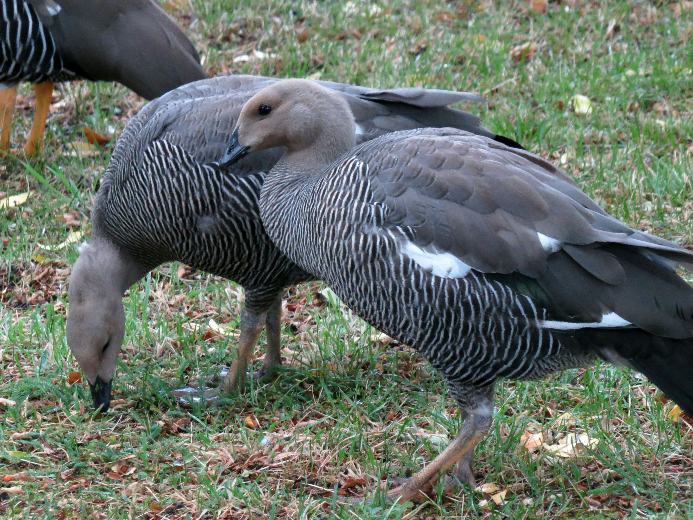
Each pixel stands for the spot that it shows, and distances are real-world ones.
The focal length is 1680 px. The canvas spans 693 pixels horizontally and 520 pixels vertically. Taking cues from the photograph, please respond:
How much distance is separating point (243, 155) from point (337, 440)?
1.41 m

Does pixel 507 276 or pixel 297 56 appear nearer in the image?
pixel 507 276

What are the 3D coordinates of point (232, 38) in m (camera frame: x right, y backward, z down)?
(-1.11, -16.39, -2.16)

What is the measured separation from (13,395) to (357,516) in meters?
2.62

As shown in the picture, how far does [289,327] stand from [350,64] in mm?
4876

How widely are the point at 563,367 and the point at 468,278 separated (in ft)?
2.20

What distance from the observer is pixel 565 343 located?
21.7 feet

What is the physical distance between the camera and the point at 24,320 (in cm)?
1005

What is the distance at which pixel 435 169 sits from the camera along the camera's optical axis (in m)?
6.87

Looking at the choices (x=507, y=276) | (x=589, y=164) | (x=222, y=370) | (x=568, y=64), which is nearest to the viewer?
(x=507, y=276)

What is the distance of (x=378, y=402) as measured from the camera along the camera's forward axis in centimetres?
859

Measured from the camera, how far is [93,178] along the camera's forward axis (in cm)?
1274

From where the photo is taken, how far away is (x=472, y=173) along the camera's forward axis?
22.4ft

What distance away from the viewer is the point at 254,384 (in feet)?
30.3

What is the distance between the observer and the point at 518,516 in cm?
686

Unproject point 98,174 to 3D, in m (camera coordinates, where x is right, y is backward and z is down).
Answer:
(-1.90, -12.92, -0.66)

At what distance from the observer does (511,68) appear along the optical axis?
1499 centimetres

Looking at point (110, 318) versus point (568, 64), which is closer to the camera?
point (110, 318)

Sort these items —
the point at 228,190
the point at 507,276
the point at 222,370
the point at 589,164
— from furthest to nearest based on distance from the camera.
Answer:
the point at 589,164
the point at 222,370
the point at 228,190
the point at 507,276

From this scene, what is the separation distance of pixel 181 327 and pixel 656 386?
9.96 ft

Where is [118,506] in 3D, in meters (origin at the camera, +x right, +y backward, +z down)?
(-0.97, -7.15, 1.05)

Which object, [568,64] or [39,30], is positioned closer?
[39,30]

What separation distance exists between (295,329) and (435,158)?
3.65 metres
